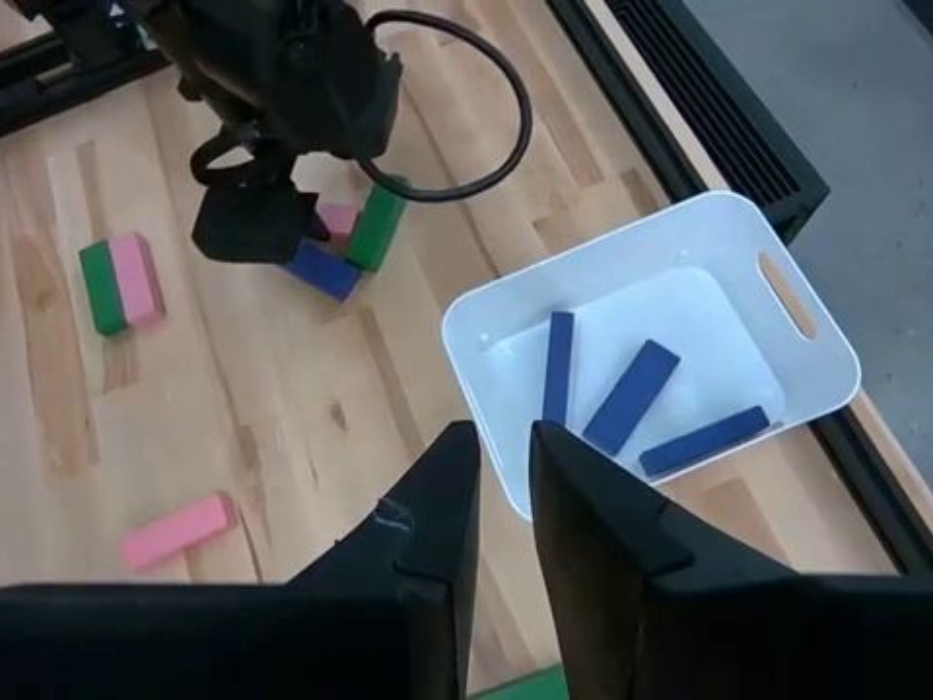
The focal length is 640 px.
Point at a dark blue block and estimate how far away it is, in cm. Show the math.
Pixel: (724, 434)
Edge pixels: (644, 466), (764, 416)
Apparent span = √((764 - 644)² + (466 - 416)²) = 130 px
Real span ≈ 7.7 cm
Depth = focal length · real span / apparent span = 640 · 7.7 / 130 = 37.9 cm
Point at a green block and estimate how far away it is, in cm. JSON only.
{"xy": [94, 255], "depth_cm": 48.7}
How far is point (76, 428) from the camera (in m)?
0.456
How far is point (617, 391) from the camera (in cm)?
39.4
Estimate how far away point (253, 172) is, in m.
0.379
